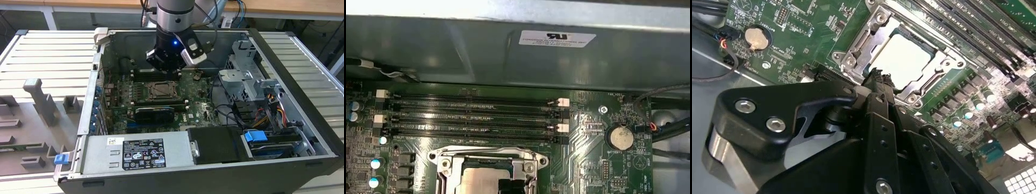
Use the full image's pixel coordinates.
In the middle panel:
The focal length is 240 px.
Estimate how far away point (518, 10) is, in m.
0.062
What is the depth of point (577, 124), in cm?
20.8
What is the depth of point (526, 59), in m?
0.136
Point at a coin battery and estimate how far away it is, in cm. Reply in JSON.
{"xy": [619, 136], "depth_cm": 20.2}
